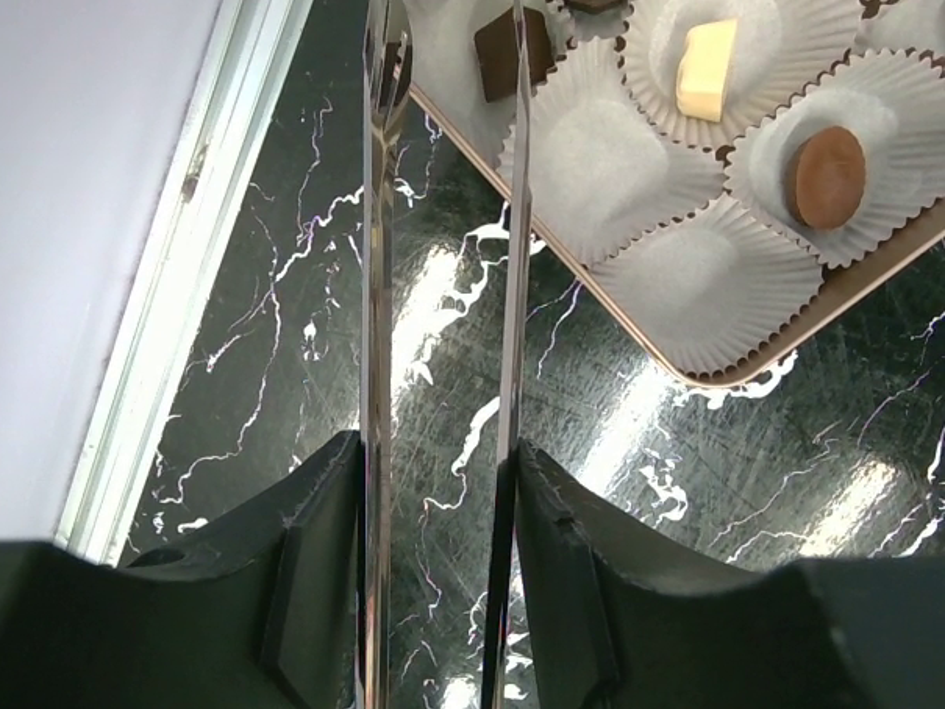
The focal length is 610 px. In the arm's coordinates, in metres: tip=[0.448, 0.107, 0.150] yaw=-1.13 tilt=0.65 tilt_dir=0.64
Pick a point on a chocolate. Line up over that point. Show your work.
Chocolate: at (825, 174)
Going straight down, the gripper lands at: (487, 346)
Offset right in the image ≈ 0.126 m
Offset up in the image ≈ 0.074 m
Image right, in the arm's axes = (cos(yaw), sin(yaw)) = (cos(-1.13), sin(-1.13)) = (0.427, -0.904)
Image up, in the arm's axes = (-sin(yaw), cos(yaw)) = (0.904, 0.427)
Move = offset right × image right + offset up × image up = 0.126 × (0.427, -0.904) + 0.074 × (0.904, 0.427) = (0.121, -0.082) m
Goal = tip + move = (0.448, 0.107) + (0.121, -0.082) = (0.569, 0.025) m
Distance to move = √(0.121² + (-0.082)²) = 0.146 m
Already lined up (within 0.02 m)? 0.146 ≥ 0.02, so no
